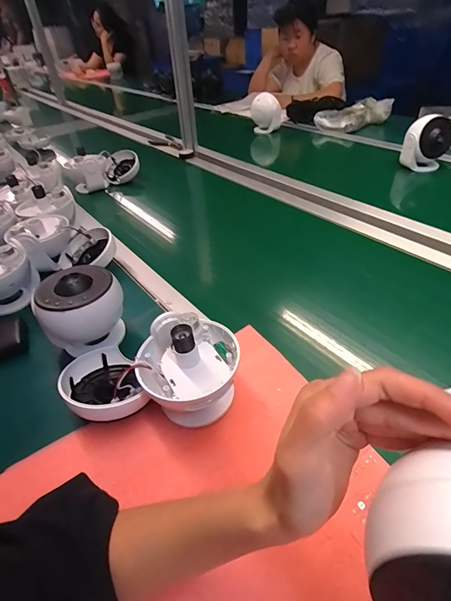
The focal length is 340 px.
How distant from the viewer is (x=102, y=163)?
980mm

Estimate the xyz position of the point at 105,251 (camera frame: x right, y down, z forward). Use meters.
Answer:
(-0.225, -0.092, 0.634)

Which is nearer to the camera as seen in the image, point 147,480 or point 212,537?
point 212,537

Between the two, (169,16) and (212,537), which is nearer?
(212,537)

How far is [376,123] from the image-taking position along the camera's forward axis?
1331mm

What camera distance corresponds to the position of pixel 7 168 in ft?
3.345

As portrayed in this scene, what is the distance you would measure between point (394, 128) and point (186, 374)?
1.420m

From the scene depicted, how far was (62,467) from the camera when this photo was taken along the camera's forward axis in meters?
0.376

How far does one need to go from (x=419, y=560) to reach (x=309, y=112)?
1683 millimetres

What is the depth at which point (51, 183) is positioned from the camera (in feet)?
3.011

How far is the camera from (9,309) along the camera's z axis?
596 mm

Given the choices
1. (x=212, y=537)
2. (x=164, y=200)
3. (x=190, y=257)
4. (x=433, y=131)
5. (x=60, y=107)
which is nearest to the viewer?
(x=212, y=537)

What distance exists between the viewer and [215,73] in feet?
6.314

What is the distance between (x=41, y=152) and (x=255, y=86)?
1127mm

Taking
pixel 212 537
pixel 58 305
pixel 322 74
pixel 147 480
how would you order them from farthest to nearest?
pixel 322 74
pixel 58 305
pixel 147 480
pixel 212 537

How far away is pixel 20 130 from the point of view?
1.462 metres

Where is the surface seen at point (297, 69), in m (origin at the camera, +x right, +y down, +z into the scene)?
(0.373, -1.197, 1.743)

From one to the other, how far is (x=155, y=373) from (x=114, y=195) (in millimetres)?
795

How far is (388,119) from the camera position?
4.302ft

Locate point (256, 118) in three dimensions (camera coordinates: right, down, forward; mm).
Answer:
(123, -715, 1327)

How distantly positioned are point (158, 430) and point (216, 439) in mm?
68

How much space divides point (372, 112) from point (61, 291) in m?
1.360

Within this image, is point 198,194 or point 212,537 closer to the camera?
point 212,537
